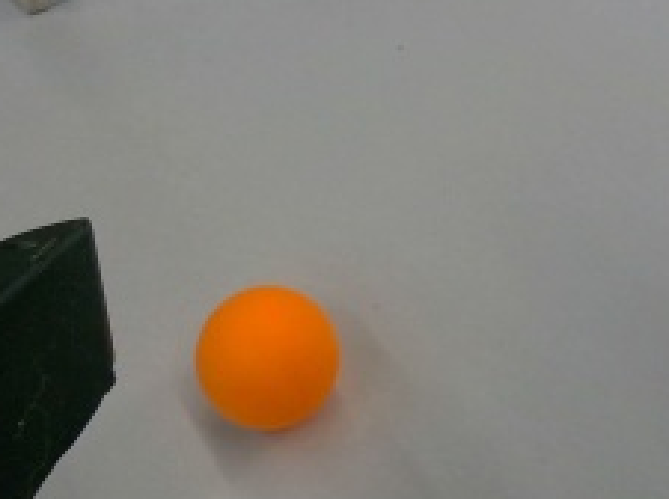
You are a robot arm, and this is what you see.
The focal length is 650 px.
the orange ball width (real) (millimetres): 38
